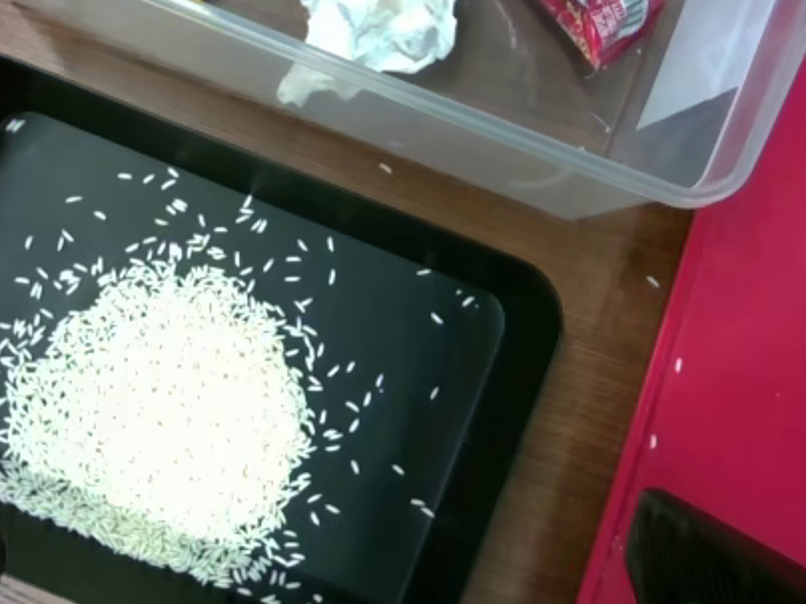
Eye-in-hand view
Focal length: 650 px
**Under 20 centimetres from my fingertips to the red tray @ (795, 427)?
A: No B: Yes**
A

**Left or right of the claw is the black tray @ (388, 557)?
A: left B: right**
B

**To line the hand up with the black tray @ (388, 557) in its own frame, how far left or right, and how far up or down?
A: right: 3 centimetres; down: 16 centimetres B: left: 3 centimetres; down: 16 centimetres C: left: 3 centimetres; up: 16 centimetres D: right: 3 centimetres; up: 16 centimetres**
A

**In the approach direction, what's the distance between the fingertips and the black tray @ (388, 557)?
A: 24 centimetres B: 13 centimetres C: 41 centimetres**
B

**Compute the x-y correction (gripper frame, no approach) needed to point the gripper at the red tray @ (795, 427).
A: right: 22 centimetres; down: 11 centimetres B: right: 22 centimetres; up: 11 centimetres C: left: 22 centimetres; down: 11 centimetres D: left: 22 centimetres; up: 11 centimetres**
A

